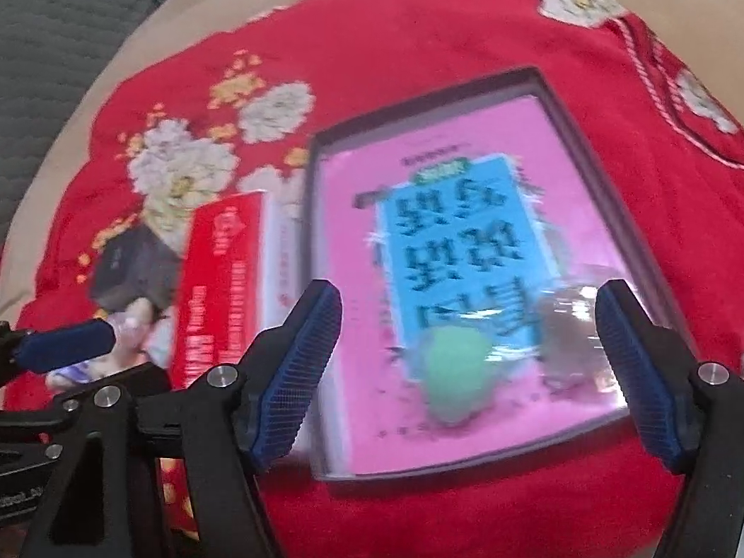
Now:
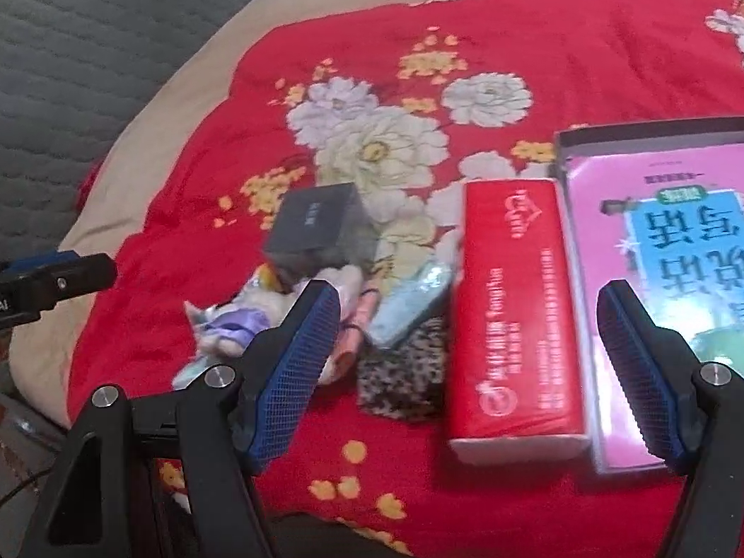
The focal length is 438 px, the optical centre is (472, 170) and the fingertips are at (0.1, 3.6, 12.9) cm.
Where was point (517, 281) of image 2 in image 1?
[216, 296]
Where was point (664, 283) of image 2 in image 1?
[409, 274]
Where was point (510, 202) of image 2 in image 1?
[218, 221]
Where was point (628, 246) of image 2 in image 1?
[376, 239]
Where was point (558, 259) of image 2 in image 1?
[250, 270]
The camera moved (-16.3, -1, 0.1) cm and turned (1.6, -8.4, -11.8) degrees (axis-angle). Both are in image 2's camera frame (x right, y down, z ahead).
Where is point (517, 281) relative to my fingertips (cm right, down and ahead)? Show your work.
Match in image 1: (216, 296)
Lens distortion: too large to triangulate
Depth by eye ~ 24.6 cm
Right of the camera ~ 2.6 cm
Down from the camera ~ 6.4 cm
From the fingertips = (right, down, depth) - fingertips = (2.6, 6.4, 24.6) - (0.1, 3.6, 12.9) = (2.5, 2.8, 11.7) cm
Between the fingers? no
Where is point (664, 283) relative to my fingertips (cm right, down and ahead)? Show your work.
Match in image 1: (409, 274)
Lens distortion: too large to triangulate
Depth by eye ~ 30.9 cm
Right of the camera ~ 14.9 cm
Down from the camera ~ 8.8 cm
From the fingertips = (right, down, depth) - fingertips = (14.9, 8.8, 30.9) - (0.1, 3.6, 12.9) = (14.8, 5.2, 18.0) cm
Between the fingers? no
